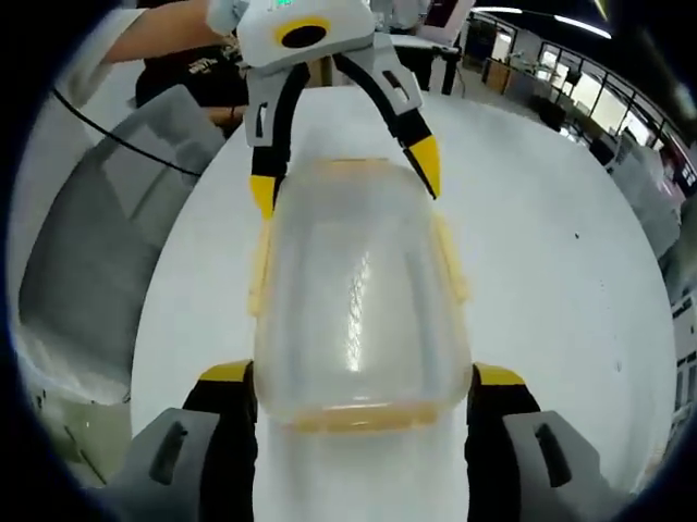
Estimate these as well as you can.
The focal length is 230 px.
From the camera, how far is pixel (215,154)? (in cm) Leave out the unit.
32.8

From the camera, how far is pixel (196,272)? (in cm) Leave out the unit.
20.2

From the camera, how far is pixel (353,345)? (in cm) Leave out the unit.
9.7

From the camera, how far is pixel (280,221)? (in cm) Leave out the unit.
14.6

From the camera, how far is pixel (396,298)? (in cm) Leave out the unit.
11.0

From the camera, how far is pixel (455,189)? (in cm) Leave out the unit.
26.1

